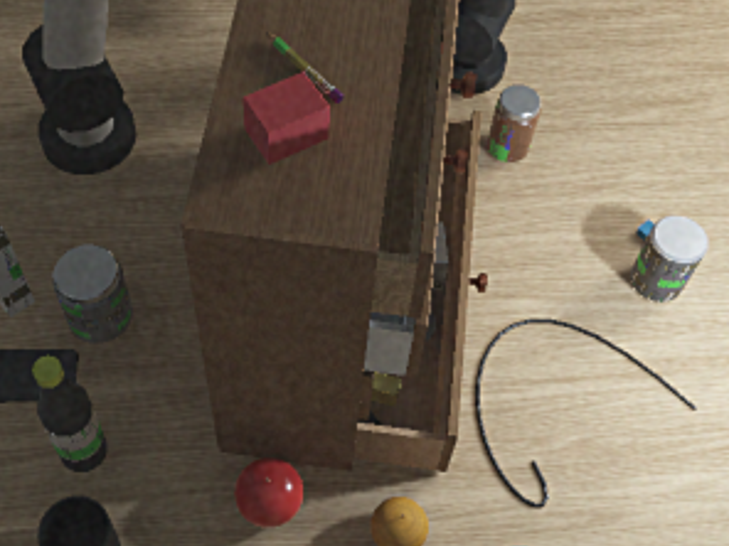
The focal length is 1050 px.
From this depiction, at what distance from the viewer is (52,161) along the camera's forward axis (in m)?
1.518

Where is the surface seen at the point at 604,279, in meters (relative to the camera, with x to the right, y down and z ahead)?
(0.332, 0.008, 1.482)

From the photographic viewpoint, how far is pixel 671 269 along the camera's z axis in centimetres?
139.2

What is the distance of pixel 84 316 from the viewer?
4.315 feet

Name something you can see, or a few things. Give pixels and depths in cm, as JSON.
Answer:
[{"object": "bottle", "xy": [70, 416], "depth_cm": 116.7}, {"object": "box", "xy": [286, 119], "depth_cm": 89.4}]

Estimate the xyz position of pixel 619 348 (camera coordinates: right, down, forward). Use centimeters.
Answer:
(33.7, 10.0, 142.0)

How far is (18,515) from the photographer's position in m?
1.259

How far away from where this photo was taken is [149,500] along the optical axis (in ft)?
4.193

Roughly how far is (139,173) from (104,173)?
0.167 feet

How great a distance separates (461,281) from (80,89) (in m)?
0.569

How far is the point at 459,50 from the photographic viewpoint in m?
1.579

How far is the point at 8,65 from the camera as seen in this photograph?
5.353 ft

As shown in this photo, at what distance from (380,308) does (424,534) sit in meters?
0.367

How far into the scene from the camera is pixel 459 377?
1.253 metres
